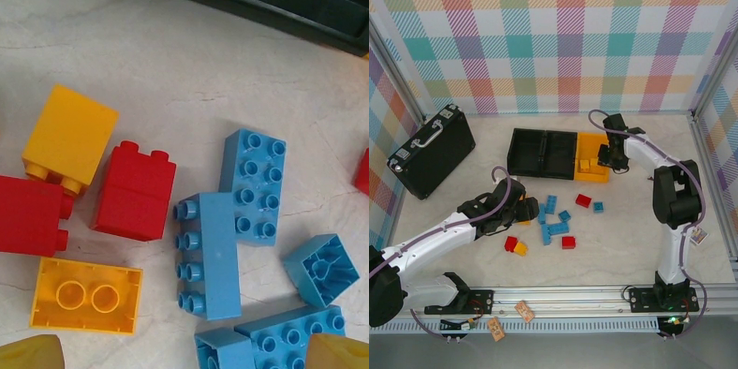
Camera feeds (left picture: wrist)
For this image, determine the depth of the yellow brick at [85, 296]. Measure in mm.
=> Its depth is about 172 mm.
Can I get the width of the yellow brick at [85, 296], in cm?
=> Around 3.0 cm, I'd say.
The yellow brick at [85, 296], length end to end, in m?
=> Estimated 0.047 m.
